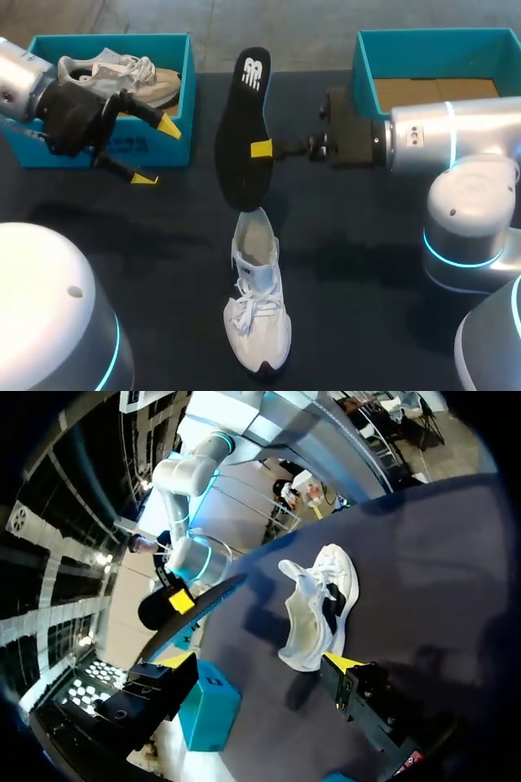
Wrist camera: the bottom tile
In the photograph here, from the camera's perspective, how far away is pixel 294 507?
238.0cm

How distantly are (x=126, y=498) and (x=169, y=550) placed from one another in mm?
4867

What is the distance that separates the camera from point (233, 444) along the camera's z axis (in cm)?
48.3

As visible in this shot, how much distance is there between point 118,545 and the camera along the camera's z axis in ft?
14.038

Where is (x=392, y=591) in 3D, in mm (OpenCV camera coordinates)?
(252, 2, 255)

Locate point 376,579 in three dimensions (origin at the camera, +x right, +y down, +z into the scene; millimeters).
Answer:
(241, -22, 294)

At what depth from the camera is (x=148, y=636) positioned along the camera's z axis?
6.836 feet

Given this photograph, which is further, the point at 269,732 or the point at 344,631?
the point at 269,732

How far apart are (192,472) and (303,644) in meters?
0.529

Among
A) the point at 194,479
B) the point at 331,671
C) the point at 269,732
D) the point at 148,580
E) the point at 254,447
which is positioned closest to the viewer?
the point at 331,671

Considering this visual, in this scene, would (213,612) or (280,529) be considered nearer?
(213,612)

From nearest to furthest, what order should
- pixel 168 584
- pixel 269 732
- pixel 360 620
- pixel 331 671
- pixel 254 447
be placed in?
pixel 331 671, pixel 168 584, pixel 360 620, pixel 269 732, pixel 254 447

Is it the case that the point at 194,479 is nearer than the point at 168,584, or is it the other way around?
the point at 168,584

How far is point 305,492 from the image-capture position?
198.5 cm

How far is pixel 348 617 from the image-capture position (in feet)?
1.070

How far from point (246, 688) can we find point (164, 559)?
1619mm

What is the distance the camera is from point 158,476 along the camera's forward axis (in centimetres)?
37.2

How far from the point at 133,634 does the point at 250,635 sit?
2305 mm

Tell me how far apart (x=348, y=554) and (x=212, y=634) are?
0.843m

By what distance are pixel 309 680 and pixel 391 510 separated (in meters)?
0.449

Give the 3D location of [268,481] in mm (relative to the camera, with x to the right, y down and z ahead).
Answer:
(163, -1895, 2575)

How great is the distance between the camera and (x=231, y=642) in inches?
28.79

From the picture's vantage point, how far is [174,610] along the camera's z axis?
28.1 cm
